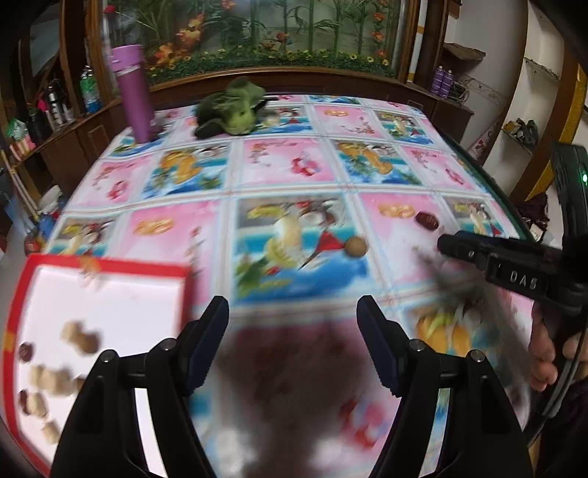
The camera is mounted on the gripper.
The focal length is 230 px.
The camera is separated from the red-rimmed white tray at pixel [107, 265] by 16 centimetres.
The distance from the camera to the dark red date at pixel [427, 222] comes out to 23 centimetres.
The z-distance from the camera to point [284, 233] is 22 centimetres.
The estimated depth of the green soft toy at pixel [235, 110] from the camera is 31 centimetres.
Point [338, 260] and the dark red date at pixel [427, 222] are 12 centimetres apart.
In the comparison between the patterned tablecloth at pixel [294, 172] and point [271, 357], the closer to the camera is point [271, 357].
